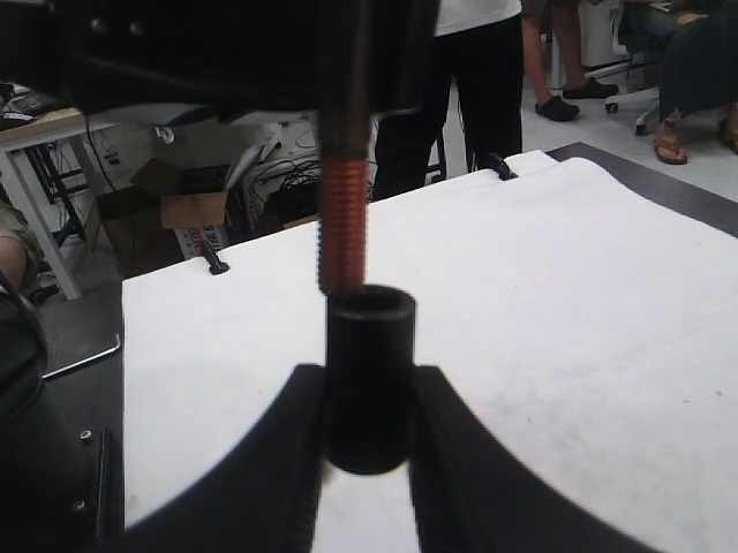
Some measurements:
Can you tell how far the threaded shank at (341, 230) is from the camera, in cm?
Roughly 11.2 cm.

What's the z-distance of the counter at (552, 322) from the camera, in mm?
Roughly 503 mm.

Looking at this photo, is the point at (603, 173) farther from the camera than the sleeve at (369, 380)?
Yes.

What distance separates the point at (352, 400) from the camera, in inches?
Roughly 4.2 in.

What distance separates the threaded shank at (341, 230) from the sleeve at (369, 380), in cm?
Roughly 2.9 cm.

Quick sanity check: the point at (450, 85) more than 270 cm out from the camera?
No.

